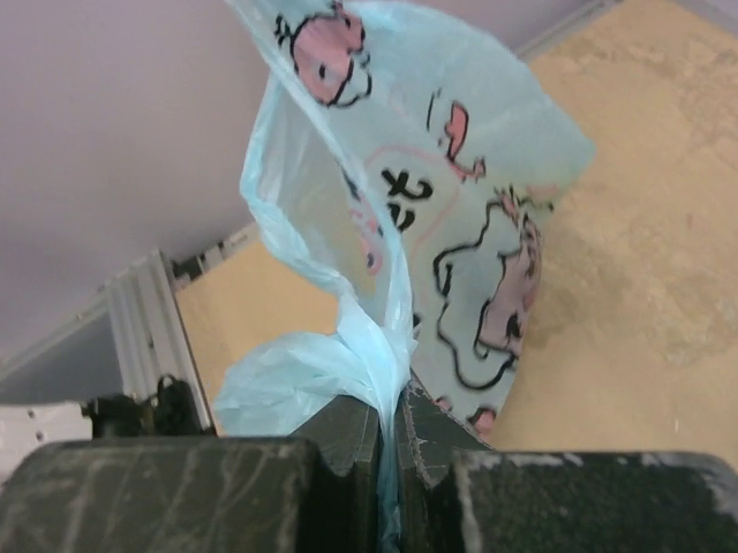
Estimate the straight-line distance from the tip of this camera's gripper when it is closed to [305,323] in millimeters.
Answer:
415

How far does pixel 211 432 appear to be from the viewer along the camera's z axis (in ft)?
1.766

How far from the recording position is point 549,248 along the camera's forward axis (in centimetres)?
49.2

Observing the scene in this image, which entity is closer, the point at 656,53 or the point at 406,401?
the point at 406,401

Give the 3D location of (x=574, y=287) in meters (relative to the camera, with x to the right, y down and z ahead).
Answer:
(0.196, 0.010, 0.465)

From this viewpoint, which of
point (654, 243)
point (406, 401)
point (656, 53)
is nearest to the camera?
point (406, 401)

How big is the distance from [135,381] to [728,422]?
60.1cm

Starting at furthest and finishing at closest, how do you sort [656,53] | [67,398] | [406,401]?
[67,398] > [656,53] > [406,401]

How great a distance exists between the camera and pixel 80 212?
59.5 cm

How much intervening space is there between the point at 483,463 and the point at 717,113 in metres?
0.604

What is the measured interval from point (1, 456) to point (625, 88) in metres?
0.660

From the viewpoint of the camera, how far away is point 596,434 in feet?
1.328

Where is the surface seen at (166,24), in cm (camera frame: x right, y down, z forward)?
(-19.1, -23.8, 48.4)

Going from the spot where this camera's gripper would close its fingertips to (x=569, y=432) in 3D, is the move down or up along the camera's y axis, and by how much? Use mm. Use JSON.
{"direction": "down", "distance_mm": 104}

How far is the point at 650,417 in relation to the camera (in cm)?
39.6

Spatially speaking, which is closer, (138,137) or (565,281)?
(565,281)

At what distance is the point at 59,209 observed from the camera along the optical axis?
580 millimetres

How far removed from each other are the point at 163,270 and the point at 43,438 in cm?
32.1

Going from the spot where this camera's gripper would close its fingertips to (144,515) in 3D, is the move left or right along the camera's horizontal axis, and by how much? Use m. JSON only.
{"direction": "left", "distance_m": 0.020}

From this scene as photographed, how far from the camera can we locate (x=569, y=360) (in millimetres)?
439

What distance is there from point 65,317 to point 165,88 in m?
0.356

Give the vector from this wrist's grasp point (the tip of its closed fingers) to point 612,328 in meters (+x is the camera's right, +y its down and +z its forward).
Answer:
(0.214, 0.019, 0.289)

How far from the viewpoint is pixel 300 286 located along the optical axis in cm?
57.9

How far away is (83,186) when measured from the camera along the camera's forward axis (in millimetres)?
572

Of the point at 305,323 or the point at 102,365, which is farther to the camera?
the point at 102,365

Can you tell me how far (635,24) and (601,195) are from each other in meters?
0.245

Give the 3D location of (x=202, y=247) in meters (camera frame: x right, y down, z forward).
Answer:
(-0.226, -0.040, 0.693)
